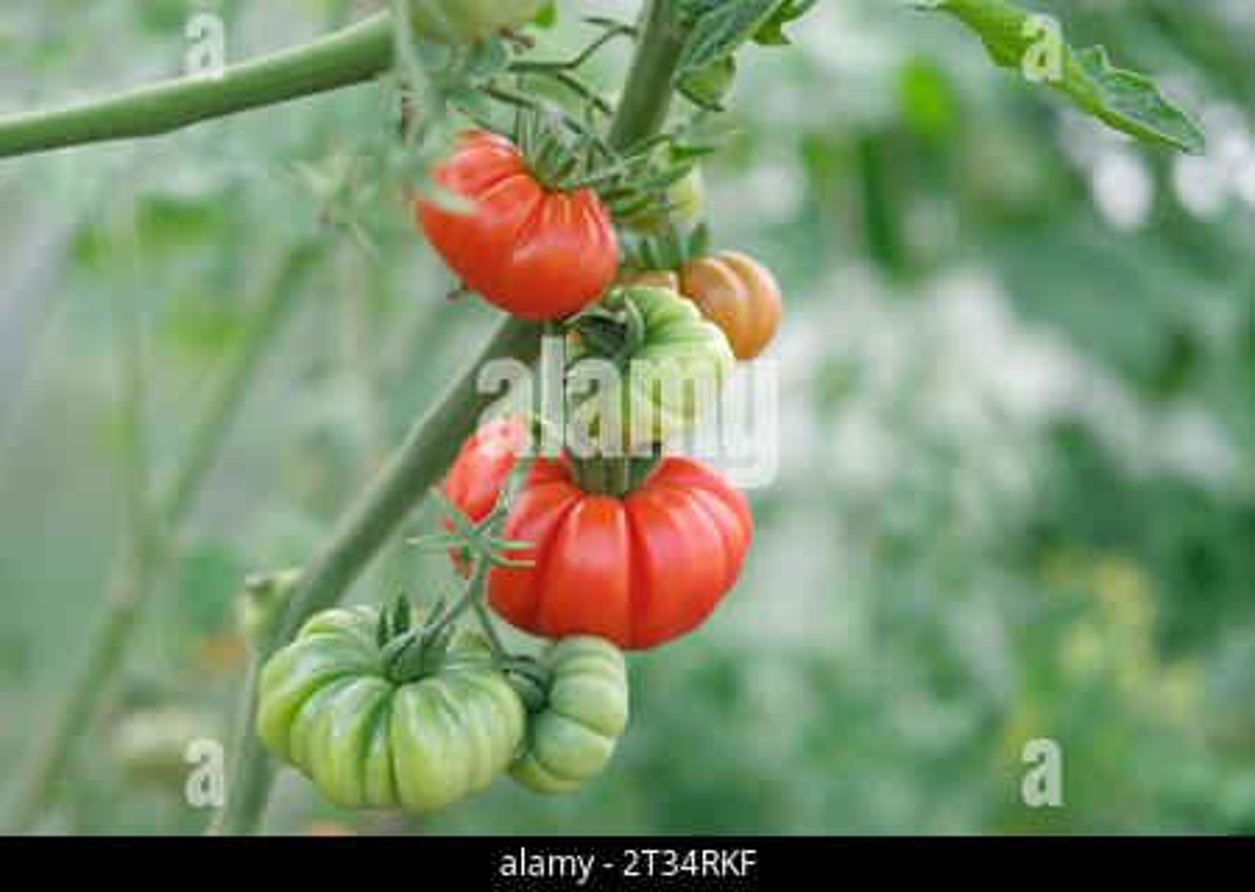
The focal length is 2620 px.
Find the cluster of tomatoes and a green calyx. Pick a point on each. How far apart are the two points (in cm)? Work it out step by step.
Cluster of tomatoes: pixel (553, 522), depth ~ 67.6 cm
Green calyx: pixel (595, 165), depth ~ 65.5 cm
Difference in the image plane ~ 9.0 cm
Depth difference = 67.6 - 65.5 = 2.1 cm
Straight-line distance = sqrt(difference in the image plane**2 + depth difference**2) = sqrt(9.0**2 + 2.1**2) = 9.2 cm
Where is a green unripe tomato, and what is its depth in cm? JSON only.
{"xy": [386, 717], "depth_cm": 62.9}
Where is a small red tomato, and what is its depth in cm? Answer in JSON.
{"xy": [606, 544], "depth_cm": 67.0}
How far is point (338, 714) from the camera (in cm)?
62.8
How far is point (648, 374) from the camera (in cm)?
62.9
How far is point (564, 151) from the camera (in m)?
0.643
